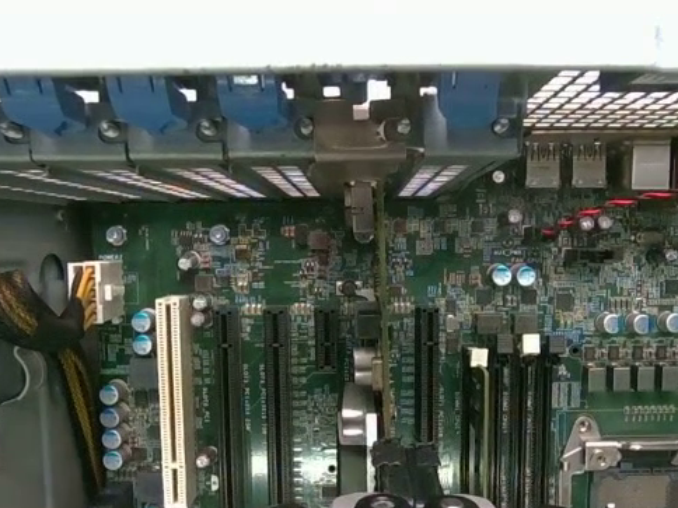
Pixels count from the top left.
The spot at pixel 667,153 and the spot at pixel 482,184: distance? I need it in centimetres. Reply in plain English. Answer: A straight line from the spot at pixel 667,153 to the spot at pixel 482,184 would be 6.8 cm long.
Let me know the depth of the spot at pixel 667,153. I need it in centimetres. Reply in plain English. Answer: The spot at pixel 667,153 appears at a camera distance of 19.3 cm.
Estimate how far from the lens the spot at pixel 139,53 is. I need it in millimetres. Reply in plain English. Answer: The estimated depth of the spot at pixel 139,53 from the camera is 77 mm.
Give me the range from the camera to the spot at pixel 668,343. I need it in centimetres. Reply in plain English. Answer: The range from the camera to the spot at pixel 668,343 is 22.1 cm.
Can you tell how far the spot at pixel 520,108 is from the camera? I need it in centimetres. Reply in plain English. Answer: The estimated depth of the spot at pixel 520,108 from the camera is 11.5 cm.
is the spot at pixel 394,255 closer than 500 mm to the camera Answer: Yes
